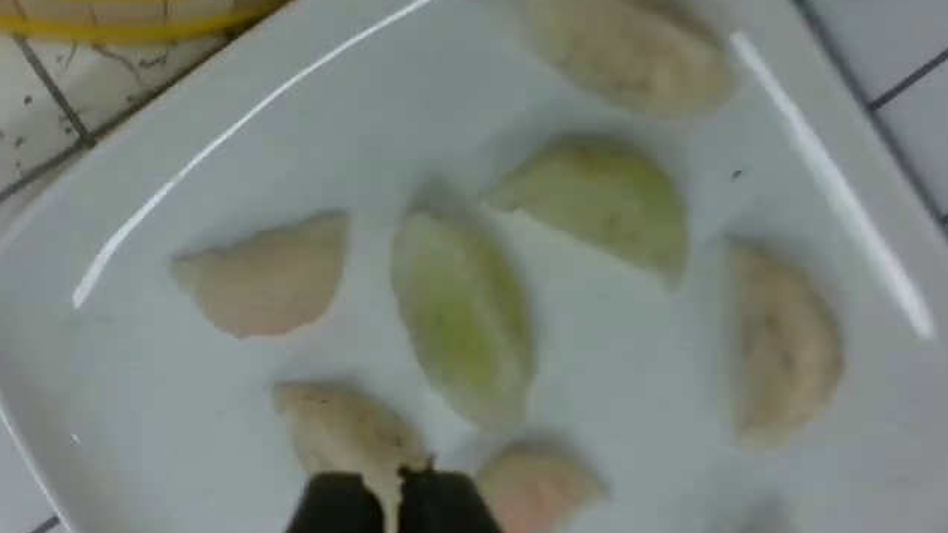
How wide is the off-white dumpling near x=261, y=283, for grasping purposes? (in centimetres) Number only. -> 2.7
